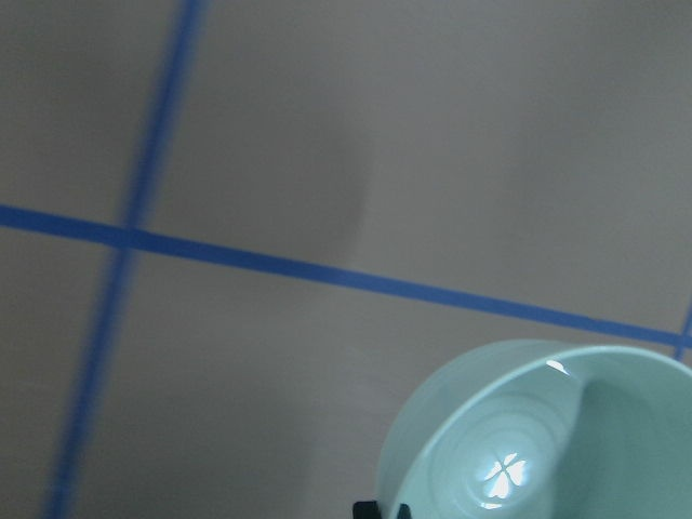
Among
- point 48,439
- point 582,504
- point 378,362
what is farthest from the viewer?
point 378,362

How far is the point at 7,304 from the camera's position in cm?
23.2

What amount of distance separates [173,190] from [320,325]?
0.347 feet

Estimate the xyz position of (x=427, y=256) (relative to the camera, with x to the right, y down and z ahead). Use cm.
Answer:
(4.8, -0.3, 29.4)

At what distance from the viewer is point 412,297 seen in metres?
0.30

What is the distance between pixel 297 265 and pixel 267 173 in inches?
2.02

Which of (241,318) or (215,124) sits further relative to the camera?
(241,318)

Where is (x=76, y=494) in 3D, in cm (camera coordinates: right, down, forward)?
(-13.9, 12.0, 25.8)

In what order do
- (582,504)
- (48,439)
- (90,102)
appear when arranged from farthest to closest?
(48,439) > (90,102) > (582,504)

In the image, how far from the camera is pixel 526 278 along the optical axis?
12.50 inches

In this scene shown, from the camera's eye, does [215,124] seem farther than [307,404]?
No

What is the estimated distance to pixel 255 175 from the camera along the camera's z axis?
255 millimetres

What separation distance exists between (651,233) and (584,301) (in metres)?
0.07

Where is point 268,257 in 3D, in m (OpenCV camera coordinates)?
(-0.041, -0.002, 0.265)

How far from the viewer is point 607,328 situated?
1.133 feet

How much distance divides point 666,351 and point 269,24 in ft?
1.15

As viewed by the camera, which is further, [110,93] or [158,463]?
[158,463]

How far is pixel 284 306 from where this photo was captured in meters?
0.27

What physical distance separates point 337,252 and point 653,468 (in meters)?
0.17

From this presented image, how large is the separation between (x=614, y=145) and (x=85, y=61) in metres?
0.30

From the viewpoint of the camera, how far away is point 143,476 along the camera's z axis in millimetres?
267

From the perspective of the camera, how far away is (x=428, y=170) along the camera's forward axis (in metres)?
0.28

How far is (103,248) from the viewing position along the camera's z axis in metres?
0.24
